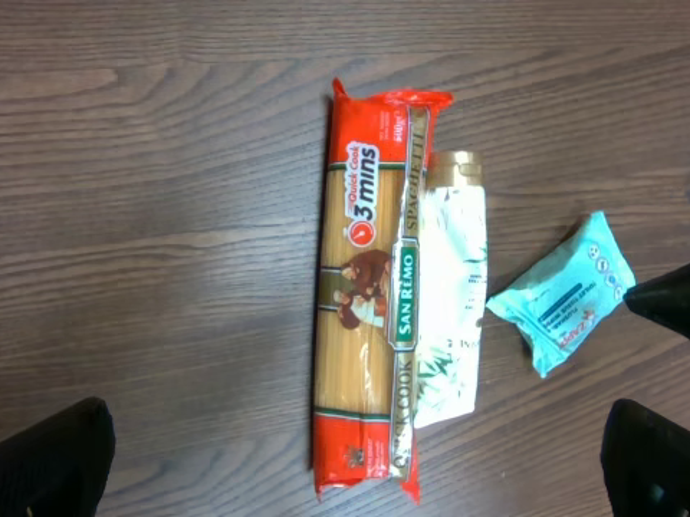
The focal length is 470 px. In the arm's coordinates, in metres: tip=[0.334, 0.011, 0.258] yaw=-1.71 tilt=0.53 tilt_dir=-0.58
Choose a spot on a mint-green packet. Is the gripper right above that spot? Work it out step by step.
Mint-green packet: at (567, 293)
Where the gripper would land: (261, 311)
Offset right in the image ≈ 0.250 m
Offset up in the image ≈ 0.014 m
Image right, in the arm's axes = (cos(yaw), sin(yaw)) = (cos(-1.71), sin(-1.71)) = (-0.139, -0.990)
Image up, in the arm's axes = (-sin(yaw), cos(yaw)) = (0.990, -0.139)
Move = offset right * image right + offset up * image up = 0.250 * (-0.139, -0.990) + 0.014 * (0.990, -0.139) = (-0.021, -0.249) m
New position = tip + move = (0.334, 0.011) + (-0.021, -0.249) = (0.313, -0.238) m
Length of the move = sqrt((-0.021)^2 + (-0.249)^2) = 0.250 m
Lined up (within 0.02 m)? 0.250 >= 0.02, so no
